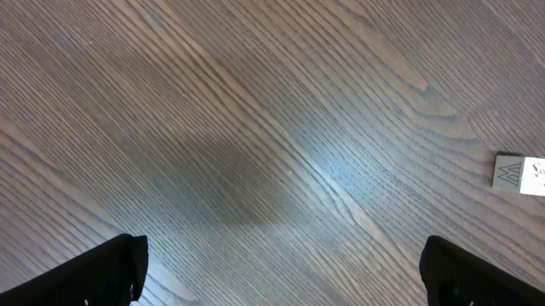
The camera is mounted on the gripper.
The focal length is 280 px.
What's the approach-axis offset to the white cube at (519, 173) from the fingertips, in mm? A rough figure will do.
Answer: 128 mm
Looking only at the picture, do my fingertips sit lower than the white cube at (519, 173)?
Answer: yes
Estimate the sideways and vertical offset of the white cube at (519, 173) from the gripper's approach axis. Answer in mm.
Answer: right 206 mm / down 43 mm
